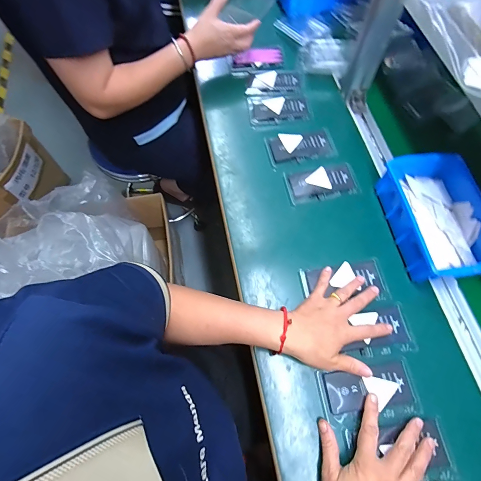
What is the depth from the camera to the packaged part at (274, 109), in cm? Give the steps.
Edge pixels: (249, 112), (308, 109)
Physical span across the line of sight ≈ 12.0 cm
Span in pixels = √((308 - 249)² + (112 - 109)²) = 59 px
Focal length ≈ 300 px
Depth = focal length · physical span / span in pixels = 300 · 12.0 / 59 = 61.0 cm
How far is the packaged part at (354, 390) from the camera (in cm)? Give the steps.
Edge pixels: (326, 399), (410, 384)
Physical span across the line of sight ≈ 11.5 cm
Span in pixels = √((410 - 326)² + (399 - 384)²) = 85 px
Depth = focal length · physical span / span in pixels = 300 · 11.5 / 85 = 40.6 cm
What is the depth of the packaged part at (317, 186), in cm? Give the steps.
Edge pixels: (288, 190), (352, 175)
Physical span across the line of sight ≈ 11.9 cm
Span in pixels = √((352 - 288)² + (190 - 175)²) = 66 px
Depth = focal length · physical span / span in pixels = 300 · 11.9 / 66 = 54.1 cm
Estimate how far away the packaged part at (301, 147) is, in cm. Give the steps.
Edge pixels: (268, 150), (331, 141)
Physical span across the line of sight ≈ 12.2 cm
Span in pixels = √((331 - 268)² + (150 - 141)²) = 64 px
Depth = focal length · physical span / span in pixels = 300 · 12.2 / 64 = 57.2 cm
